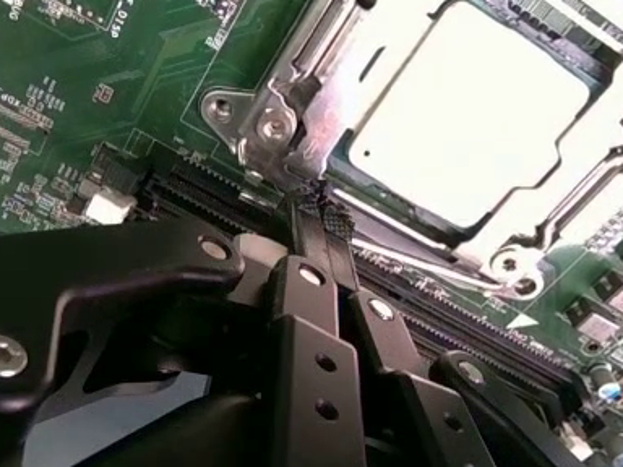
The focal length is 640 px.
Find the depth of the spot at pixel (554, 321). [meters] Looks like 0.185 meters.
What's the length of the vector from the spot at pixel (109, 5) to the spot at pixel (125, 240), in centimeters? 6.7 centimeters or so.
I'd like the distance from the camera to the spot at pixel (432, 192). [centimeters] Approximately 15.5 centimeters.
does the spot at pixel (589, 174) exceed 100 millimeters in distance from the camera yep
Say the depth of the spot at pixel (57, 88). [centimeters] Around 15.0 centimeters.
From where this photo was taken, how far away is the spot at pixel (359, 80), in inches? I'd estimate 5.6 inches.
